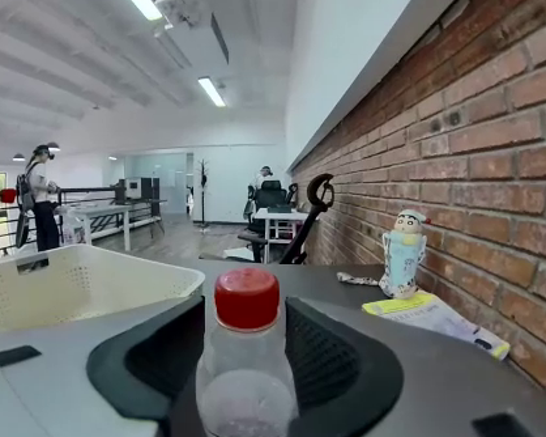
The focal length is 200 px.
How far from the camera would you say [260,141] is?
15.774 ft

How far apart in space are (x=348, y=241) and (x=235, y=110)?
15.814ft

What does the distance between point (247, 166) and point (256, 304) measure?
5.056 meters

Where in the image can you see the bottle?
[247, 393]

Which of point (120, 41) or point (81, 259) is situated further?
point (120, 41)

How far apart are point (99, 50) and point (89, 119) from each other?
343.9 centimetres

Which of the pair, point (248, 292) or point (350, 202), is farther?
point (350, 202)

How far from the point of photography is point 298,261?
109.9cm

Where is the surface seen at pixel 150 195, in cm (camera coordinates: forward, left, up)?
(380.6, 268.5, 47.9)

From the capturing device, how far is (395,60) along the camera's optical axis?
469 mm

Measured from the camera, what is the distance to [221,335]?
0.096m

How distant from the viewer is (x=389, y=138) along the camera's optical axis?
672mm

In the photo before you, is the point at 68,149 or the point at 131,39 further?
the point at 68,149

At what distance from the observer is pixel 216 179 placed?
16.269 feet

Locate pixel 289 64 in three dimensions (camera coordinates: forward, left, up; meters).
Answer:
(2.834, -0.364, 2.603)

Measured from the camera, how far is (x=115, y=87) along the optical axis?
3118 millimetres

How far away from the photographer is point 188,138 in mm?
4712

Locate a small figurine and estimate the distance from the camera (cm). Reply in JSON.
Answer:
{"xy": [404, 249], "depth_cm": 44.5}
